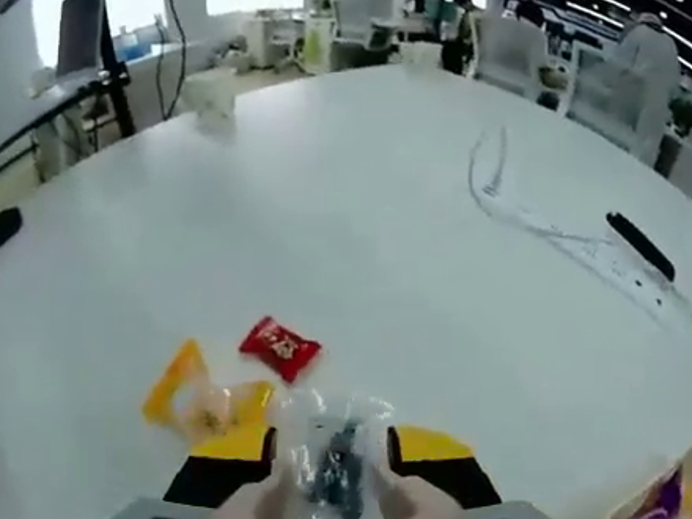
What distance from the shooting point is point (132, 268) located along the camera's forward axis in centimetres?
23.3

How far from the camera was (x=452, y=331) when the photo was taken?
20.7cm

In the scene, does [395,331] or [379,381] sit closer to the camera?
[379,381]

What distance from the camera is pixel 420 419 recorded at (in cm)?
16.4

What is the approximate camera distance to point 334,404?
0.539ft

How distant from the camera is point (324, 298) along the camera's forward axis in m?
0.223

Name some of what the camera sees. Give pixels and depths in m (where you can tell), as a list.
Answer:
- yellow packet (202, 403): 0.140 m
- clear wrapped sweet (335, 461)
- thin cable (540, 231)
- red packet (280, 343): 0.180 m

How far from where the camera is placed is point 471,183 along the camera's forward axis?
34.7cm

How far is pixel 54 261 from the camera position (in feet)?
0.768

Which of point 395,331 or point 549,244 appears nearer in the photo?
point 395,331

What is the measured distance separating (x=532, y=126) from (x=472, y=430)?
23.45 inches

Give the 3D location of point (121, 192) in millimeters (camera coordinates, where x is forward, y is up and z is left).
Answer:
(316, 80, 256)

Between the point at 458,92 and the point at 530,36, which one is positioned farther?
the point at 530,36

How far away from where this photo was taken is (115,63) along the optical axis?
51.2cm

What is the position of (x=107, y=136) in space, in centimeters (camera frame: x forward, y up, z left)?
(227.0, 113.3, 210.1)

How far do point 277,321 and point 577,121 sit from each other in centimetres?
176.7

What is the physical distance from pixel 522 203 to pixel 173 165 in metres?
0.407

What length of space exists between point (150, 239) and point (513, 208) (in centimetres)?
35.5
